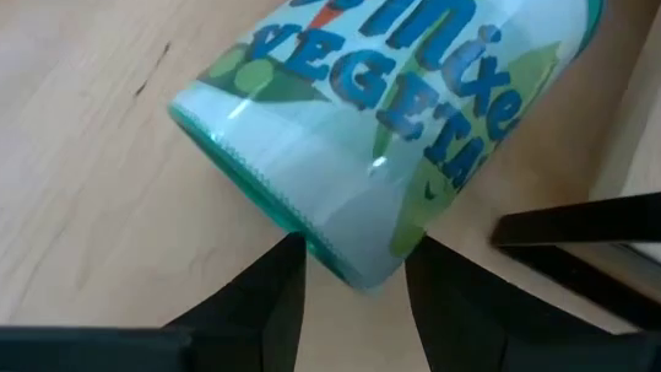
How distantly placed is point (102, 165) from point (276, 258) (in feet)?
0.245

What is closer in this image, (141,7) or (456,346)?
(456,346)

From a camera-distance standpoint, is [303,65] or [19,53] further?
[19,53]

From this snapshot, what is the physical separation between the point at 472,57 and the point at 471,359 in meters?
0.054

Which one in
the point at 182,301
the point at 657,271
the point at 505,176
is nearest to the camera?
the point at 657,271

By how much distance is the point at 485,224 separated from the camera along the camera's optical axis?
0.135 m

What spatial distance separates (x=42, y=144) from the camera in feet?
0.398

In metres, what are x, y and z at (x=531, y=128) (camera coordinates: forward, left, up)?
(0.144, -0.072, 0.021)

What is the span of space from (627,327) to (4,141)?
8.23 inches

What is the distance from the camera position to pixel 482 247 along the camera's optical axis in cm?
13.4

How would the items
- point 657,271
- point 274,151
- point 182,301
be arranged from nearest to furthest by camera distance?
point 274,151 < point 657,271 < point 182,301

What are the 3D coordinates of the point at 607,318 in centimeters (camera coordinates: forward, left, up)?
(13.3, -9.1, -4.3)

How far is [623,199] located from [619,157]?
1.8 cm

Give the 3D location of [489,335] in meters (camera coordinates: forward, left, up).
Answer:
(0.064, -0.025, -0.024)

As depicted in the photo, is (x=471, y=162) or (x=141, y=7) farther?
(x=141, y=7)

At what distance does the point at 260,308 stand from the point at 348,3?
57 mm

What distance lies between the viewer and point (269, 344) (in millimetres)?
62

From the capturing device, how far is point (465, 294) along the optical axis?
0.236ft

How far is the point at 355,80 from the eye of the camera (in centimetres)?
6.9

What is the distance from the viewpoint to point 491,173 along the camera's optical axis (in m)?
0.139

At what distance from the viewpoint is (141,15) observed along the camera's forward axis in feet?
0.436

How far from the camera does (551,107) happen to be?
0.146 m

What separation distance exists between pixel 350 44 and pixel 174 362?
0.056 meters
